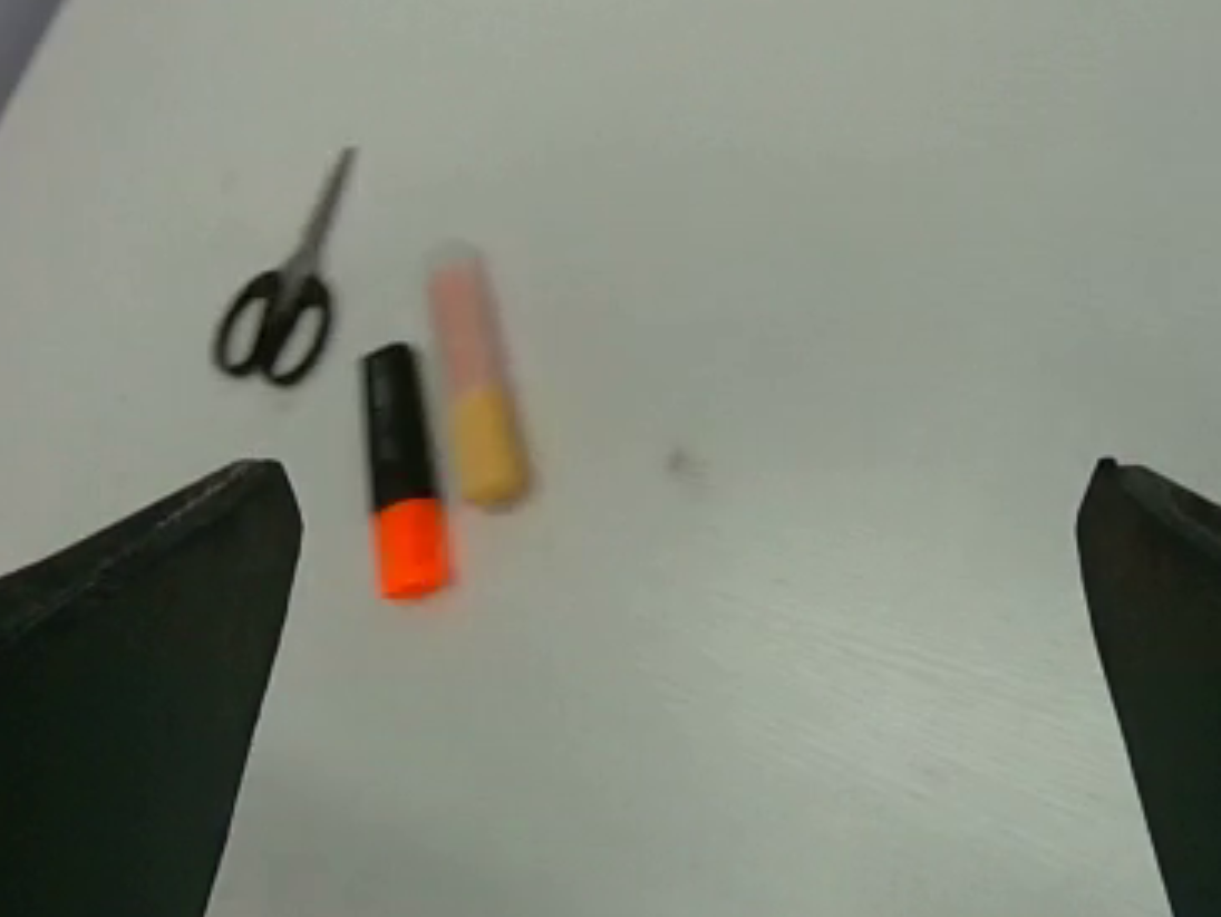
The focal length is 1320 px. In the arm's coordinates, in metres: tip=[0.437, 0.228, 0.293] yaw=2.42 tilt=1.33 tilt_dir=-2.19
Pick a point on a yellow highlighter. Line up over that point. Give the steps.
Yellow highlighter: pixel (493, 476)
Spot straight below the gripper: (1057, 775)
Error right in the picture: about -0.191 m
Error up in the picture: about 0.113 m
Picture right, in the arm's axes = (cos(yaw), sin(yaw)) = (cos(2.42), sin(2.42)) = (-0.751, 0.661)
Picture up, in the arm's axes = (-sin(yaw), cos(yaw)) = (-0.661, -0.751)
Move = error right * picture right + error up * picture up = -0.191 * (-0.751, 0.661) + 0.113 * (-0.661, -0.751) = (0.069, -0.211) m
Goal = tip + move = (0.437, 0.228) + (0.069, -0.211) = (0.506, 0.017) m
Distance to move = sqrt(0.069^2 + (-0.211)^2) = 0.222 m
Lined up before moving (within 0.02 m)? 0.222 >= 0.02, so no
